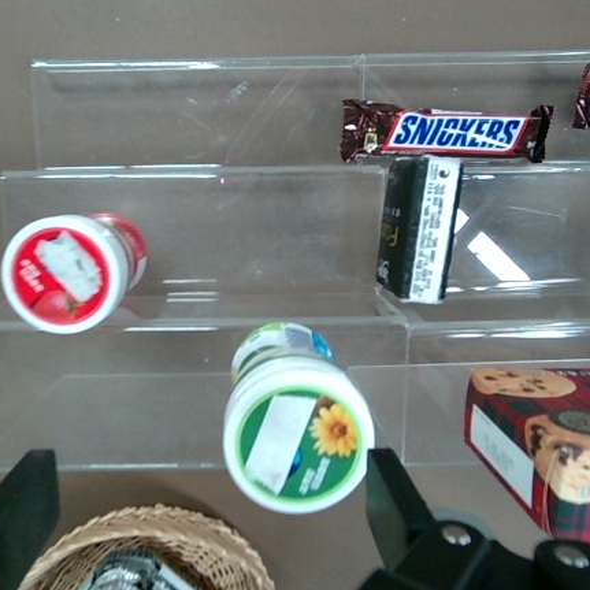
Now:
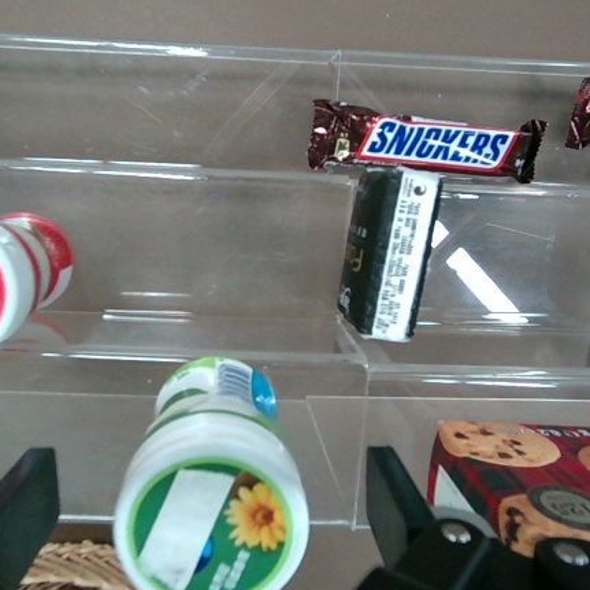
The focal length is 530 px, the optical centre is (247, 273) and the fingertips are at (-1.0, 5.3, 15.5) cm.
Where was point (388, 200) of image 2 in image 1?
[417, 183]
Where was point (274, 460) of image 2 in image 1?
[345, 386]
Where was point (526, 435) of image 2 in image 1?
[546, 376]
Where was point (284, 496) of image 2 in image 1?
[354, 414]
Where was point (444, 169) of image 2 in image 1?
[463, 154]
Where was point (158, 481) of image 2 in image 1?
[257, 406]
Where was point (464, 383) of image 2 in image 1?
[491, 337]
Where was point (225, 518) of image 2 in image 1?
[309, 432]
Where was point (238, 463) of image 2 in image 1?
[318, 389]
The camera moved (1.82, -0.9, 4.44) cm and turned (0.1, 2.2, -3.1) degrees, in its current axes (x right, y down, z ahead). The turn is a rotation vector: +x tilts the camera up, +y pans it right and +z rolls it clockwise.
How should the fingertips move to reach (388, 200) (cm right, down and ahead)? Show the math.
In image 1: (417, 183)
Lens distortion: small, but the parallax is too slight for a reliable depth
Depth ≈ 22.8 cm
Right of the camera = (x - centre x) × depth / focal length = (388 - 247) × 22.8 / 530 = 6.1 cm
Down from the camera = (y - centre y) × depth / focal length = (200 - 273) × 22.8 / 530 = -3.1 cm
From the fingertips = (right, down, depth) - fingertips = (6.1, -3.1, 22.8) - (-1.0, 5.3, 15.5) = (7.1, -8.4, 7.3) cm
Between the fingers? no
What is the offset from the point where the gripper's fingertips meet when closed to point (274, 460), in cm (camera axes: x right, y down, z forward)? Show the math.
In image 1: (345, 386)
Lens distortion: small
Corrected for the turn = (345, 386) rotated by (-0.1, -2.2, 3.1) degrees = (318, 391)
Disparity in y = 391 - 460 = -69 px
Pixels from centre = 391 - 273 = 118 px
Depth = (focal length × move down - pixels from centre × move ahead) / disparity = (530 × (-0.9) - 118 × 4.44) / (-69) = (-477 - 523.92) / (-69) = -1000.92 / (-69) = 14.5 cm
Right of the camera = (x - centre x) × depth / focal length = (274 - 247) × 14.5 / 530 = 0.7 cm
Down from the camera = (y - centre y) × depth / focal length = (460 - 273) × 14.5 / 530 = 5.1 cm
From the fingertips = (right, down, depth) - fingertips = (0.7, 5.1, 14.5) - (-1.0, 5.3, 15.5) = (1.7, -0.2, -1.0) cm
Between the fingers? yes
